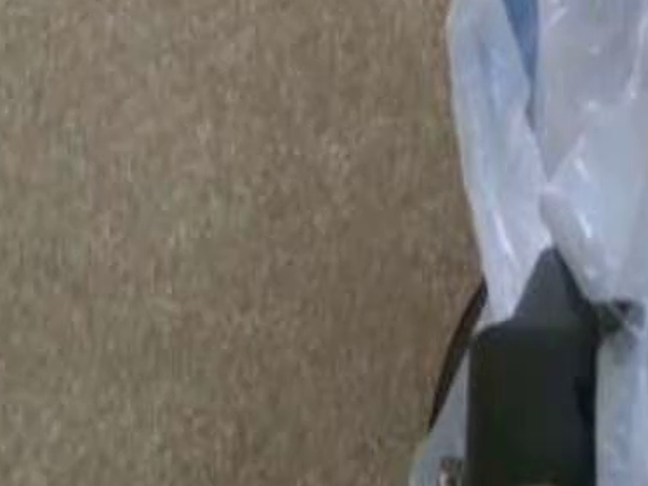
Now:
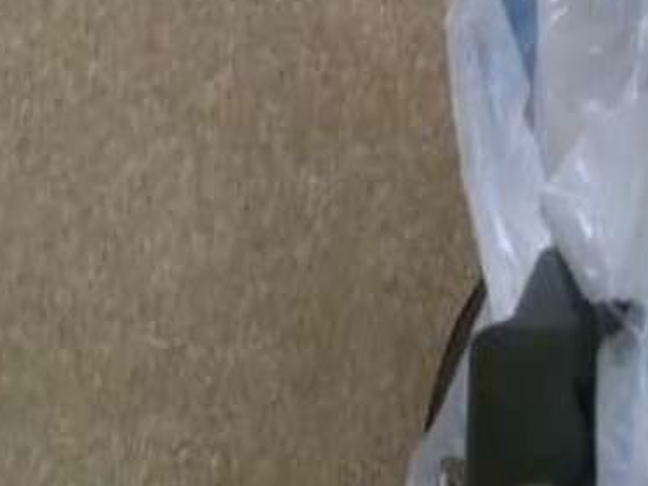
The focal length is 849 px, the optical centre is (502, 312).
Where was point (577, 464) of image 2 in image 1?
moved
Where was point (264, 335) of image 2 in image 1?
[282, 304]
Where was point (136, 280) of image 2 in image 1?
[152, 241]
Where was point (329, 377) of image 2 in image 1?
[347, 350]
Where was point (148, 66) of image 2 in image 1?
[168, 23]
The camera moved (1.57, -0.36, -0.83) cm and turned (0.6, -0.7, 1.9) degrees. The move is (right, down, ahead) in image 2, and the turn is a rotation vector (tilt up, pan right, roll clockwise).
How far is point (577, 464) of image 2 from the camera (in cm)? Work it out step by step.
Same point in image 1: it moved, so can't triangulate
Depth by eye ≈ 11.3 cm
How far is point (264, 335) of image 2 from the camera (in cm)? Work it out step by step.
Same point in image 1: (282, 304)
Lens distortion: small
With the camera's turn undone = (282, 304) rotated by (-0.6, 0.7, -1.9) degrees = (293, 320)
Disparity in x = 293 − 264 = 29 px
Pixels from centre = 293 − 502 = -209 px
Depth = (focal length × move right − pixels from centre × move ahead) ÷ disparity = (849 × 1.57 − (-209) × (-0.83)) ÷ 29 = (1332.93 − 173.47) ÷ 29 = 1159.46 ÷ 29 = 40.0 cm
